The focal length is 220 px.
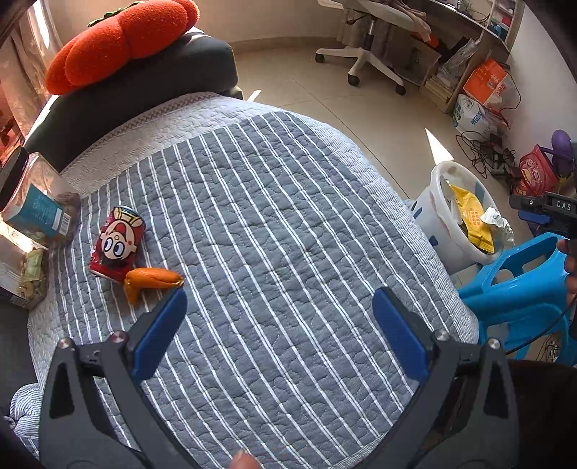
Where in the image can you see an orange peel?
[152,281]

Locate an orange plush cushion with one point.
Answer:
(119, 40)

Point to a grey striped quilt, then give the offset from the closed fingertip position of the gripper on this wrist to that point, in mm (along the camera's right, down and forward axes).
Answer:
(281, 217), offset (4, -47, 137)

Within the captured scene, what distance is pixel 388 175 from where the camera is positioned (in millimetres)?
672

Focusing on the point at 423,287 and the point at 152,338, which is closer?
the point at 152,338

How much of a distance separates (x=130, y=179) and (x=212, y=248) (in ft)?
0.573

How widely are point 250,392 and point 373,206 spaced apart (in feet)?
0.886

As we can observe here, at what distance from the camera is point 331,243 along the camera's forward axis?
0.835 ft

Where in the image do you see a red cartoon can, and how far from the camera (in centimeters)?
(117,244), 19.5 centimeters

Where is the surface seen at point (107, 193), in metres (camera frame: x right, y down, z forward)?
(-0.266, -0.051, 0.267)

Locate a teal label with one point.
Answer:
[40, 213]

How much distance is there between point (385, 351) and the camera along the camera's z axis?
19.9 cm

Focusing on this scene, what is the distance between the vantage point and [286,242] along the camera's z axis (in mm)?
251

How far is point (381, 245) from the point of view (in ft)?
0.842

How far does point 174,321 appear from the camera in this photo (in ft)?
0.296

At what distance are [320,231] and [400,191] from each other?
0.536 metres

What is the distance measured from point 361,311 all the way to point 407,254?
9.9 centimetres

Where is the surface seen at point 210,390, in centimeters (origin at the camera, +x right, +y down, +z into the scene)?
(-7.1, 16.9, 17.6)

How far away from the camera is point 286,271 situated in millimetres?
238

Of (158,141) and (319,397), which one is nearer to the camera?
(319,397)

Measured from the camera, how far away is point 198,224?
10.18 inches

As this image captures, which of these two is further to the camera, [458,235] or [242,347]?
[458,235]
